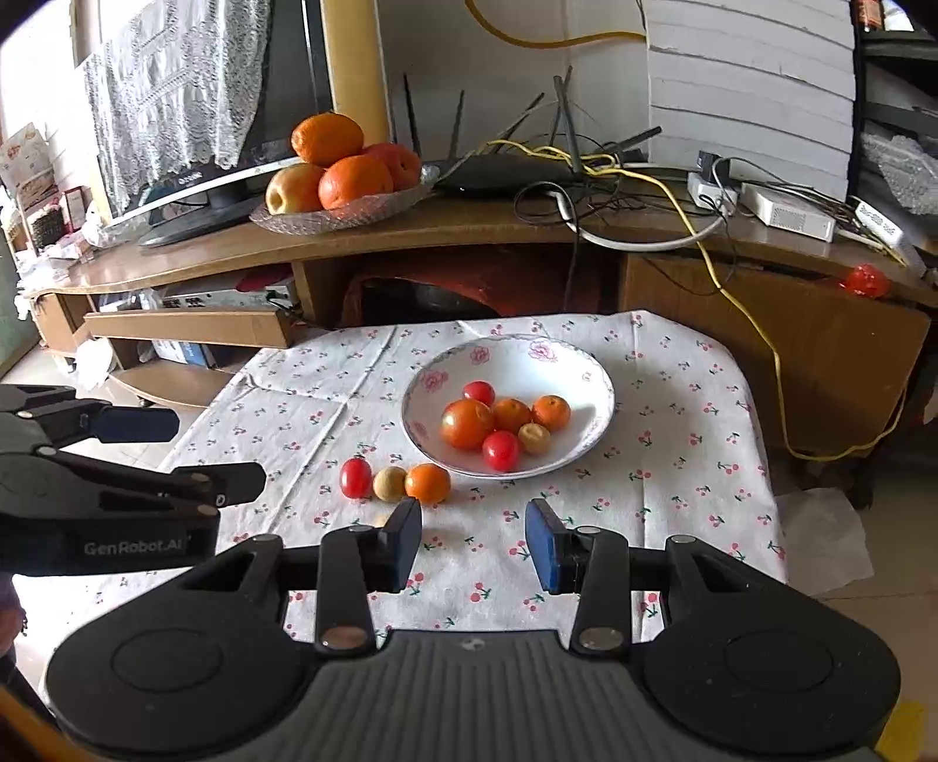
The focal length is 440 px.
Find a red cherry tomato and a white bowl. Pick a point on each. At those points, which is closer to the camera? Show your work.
Red cherry tomato: pixel (499, 448), depth ~ 31.4 cm
White bowl: pixel (526, 368), depth ~ 41.3 cm
Depths: 31.4 < 41.3
Closer to the camera: red cherry tomato
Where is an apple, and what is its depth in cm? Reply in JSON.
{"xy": [291, 189], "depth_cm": 42.1}
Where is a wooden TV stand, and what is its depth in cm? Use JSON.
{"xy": [786, 258], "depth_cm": 35.3}
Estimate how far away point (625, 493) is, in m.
0.306
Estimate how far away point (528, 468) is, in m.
0.321
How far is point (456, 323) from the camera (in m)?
0.505
